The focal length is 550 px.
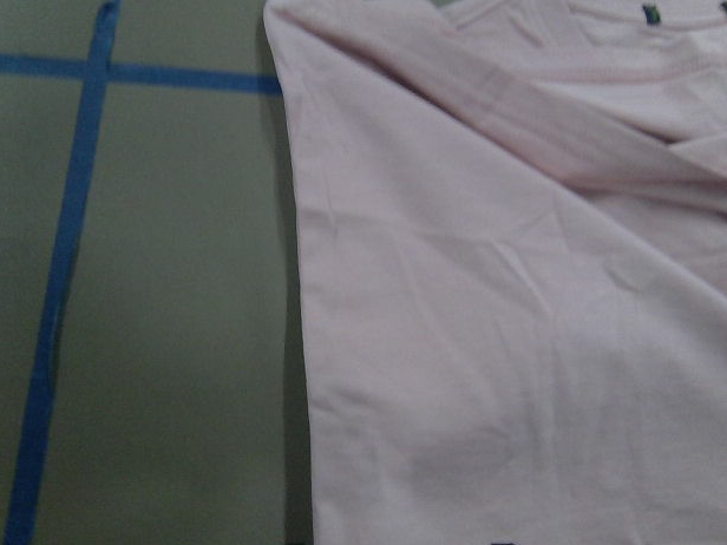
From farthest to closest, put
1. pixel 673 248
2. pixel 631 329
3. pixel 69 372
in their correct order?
pixel 673 248 → pixel 631 329 → pixel 69 372

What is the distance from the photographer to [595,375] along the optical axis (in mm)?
232

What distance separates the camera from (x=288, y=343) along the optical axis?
9.02 inches

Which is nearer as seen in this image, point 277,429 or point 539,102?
point 277,429

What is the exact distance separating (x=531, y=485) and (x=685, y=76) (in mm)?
226

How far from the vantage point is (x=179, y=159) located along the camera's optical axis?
24.8 centimetres

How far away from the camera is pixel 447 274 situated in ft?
0.790

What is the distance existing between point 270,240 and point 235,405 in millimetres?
72

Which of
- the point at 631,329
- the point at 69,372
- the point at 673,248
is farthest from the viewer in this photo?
the point at 673,248

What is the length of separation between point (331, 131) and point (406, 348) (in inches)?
4.14

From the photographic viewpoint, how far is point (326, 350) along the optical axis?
0.743 ft

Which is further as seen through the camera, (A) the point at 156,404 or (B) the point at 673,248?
(B) the point at 673,248

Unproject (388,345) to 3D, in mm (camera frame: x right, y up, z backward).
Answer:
(11, -30, -229)

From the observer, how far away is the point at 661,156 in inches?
10.54

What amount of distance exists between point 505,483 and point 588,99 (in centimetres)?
18.8

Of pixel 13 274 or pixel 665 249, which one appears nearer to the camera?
pixel 13 274

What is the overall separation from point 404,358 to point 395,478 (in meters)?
0.047

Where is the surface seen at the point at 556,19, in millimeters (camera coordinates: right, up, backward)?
(102, 134, -291)

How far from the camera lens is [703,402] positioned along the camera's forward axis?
0.234m

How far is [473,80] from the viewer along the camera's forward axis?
0.267m

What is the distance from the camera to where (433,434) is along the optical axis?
0.716 ft

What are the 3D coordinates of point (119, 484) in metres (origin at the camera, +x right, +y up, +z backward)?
(-0.094, -0.082, -0.210)

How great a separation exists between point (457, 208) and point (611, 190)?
0.083 m
